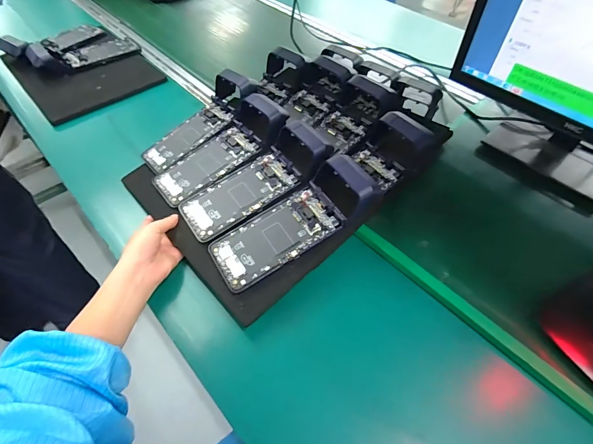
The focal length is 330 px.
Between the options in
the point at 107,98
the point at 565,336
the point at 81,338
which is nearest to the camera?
the point at 81,338

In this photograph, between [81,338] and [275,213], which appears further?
[275,213]

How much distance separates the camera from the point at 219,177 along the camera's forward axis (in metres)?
0.49

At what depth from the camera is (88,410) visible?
0.30 m

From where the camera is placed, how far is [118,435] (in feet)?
1.05

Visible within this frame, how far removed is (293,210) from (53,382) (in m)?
0.30

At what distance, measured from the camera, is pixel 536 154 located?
61.0 cm

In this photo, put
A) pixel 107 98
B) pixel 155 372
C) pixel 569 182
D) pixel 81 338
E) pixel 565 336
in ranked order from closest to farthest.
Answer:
pixel 81 338 → pixel 565 336 → pixel 569 182 → pixel 107 98 → pixel 155 372

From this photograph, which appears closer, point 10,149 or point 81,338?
point 81,338

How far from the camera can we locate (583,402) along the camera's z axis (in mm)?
351

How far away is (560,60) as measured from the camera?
0.48 m

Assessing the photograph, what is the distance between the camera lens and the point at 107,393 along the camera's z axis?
0.32m

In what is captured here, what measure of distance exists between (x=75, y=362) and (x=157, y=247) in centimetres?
15.7

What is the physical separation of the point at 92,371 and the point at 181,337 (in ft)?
0.36

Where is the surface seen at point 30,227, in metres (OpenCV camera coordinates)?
(-0.650, 0.012, 0.804)

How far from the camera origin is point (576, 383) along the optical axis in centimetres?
35.6

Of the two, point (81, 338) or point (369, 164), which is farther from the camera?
point (369, 164)

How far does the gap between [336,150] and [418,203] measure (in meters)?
0.15

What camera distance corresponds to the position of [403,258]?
1.491 feet

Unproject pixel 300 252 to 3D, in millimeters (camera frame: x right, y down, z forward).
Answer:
(5, 38, 411)

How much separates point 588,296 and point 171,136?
2.096ft

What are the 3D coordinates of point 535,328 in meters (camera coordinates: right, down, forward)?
(0.289, 0.128, 0.396)

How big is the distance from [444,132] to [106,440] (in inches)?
24.15
